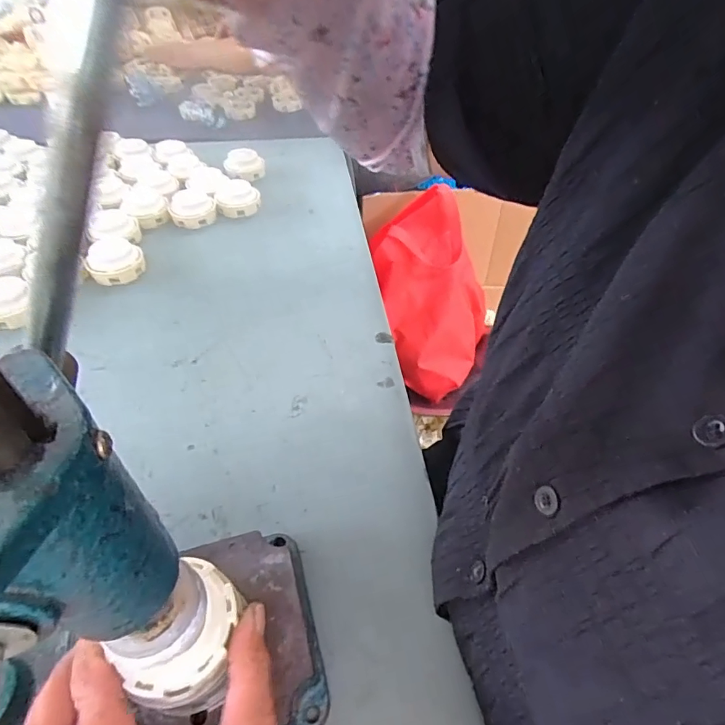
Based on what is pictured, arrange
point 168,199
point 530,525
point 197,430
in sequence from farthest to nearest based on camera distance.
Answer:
point 168,199, point 197,430, point 530,525

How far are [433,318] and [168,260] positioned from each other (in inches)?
19.49

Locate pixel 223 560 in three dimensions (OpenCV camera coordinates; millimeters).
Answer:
(-89, 127, 294)

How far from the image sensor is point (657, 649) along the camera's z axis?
0.499 feet

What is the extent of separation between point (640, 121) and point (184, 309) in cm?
45.7

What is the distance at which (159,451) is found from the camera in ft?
1.266

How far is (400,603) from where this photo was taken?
30.2cm

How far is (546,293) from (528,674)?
177 millimetres

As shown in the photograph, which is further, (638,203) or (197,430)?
(197,430)

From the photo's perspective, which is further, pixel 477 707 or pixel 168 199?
pixel 168 199

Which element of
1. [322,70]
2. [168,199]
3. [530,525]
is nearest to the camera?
[530,525]

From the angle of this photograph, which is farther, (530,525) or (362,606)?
(362,606)

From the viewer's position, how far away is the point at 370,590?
0.309m

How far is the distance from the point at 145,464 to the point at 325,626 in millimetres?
196

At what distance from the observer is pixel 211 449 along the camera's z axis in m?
0.390

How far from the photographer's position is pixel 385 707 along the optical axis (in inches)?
10.45

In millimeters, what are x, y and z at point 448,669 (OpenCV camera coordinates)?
(51, 184, 274)

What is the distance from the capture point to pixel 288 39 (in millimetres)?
223

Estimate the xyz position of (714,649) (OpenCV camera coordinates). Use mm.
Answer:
(107, 88, 139)

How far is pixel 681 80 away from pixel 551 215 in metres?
0.076

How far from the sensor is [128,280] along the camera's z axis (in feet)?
1.793

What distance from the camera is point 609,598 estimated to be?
169 mm

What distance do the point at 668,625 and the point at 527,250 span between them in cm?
19.3
